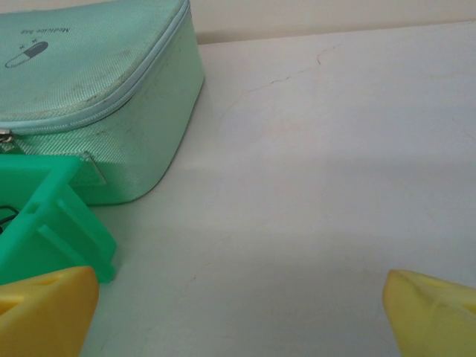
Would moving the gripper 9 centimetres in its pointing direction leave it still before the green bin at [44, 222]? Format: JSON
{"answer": false}
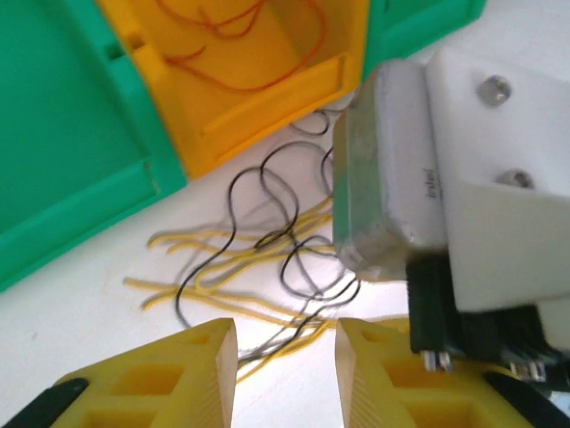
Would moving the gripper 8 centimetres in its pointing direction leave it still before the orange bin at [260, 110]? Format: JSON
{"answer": true}
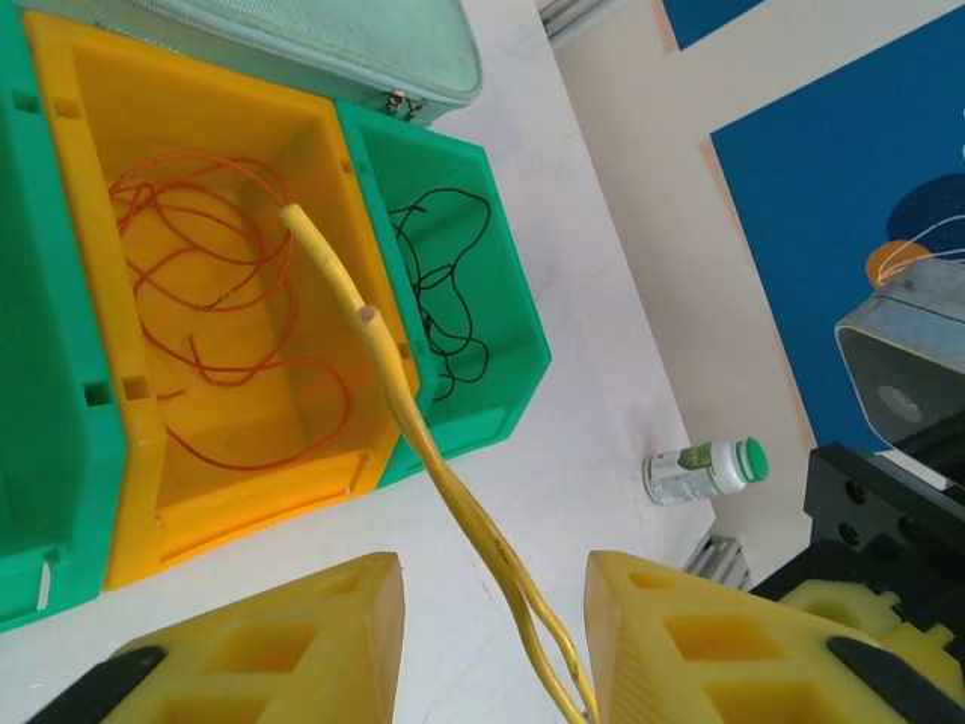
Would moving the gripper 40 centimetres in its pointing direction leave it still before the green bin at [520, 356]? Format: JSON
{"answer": false}
